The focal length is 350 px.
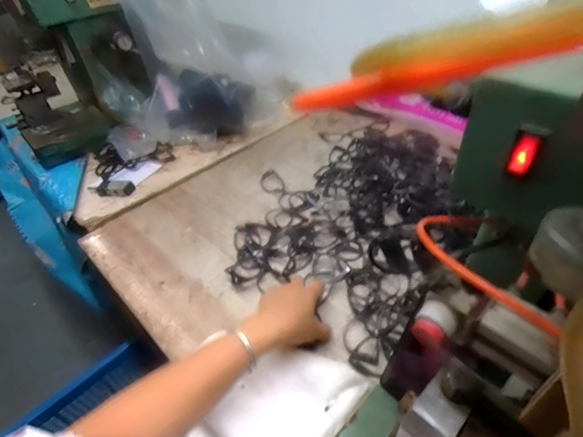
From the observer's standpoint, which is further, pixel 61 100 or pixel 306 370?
pixel 61 100

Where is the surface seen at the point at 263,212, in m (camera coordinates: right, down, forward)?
(-0.064, -0.015, 0.787)

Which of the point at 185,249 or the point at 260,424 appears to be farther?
the point at 185,249

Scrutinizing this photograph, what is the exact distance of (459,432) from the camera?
0.248 metres

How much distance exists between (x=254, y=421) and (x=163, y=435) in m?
0.123

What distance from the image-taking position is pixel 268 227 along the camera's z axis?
73.8cm

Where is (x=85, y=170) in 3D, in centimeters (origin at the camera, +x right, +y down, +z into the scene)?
(-61.9, -14.5, 104.0)

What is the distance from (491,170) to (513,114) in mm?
37

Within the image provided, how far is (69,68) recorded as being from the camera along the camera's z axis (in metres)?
1.233

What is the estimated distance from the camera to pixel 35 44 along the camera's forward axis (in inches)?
45.74

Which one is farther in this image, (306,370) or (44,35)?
(44,35)

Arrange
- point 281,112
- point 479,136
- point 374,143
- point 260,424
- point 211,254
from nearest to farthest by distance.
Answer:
point 479,136 < point 260,424 < point 211,254 < point 374,143 < point 281,112

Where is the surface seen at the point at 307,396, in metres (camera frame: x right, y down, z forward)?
(0.022, 0.241, 0.468)

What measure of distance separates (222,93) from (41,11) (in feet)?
1.647

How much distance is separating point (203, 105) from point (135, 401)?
84.9 cm

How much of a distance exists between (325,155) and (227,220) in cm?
36.0

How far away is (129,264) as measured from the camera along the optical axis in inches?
28.57

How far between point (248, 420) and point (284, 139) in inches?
31.03

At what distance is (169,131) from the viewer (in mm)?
1067

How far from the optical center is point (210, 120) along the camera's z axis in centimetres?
104.9

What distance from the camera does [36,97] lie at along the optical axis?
4.129 feet

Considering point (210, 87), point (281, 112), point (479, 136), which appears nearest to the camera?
point (479, 136)

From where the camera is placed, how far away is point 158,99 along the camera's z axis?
3.570 feet
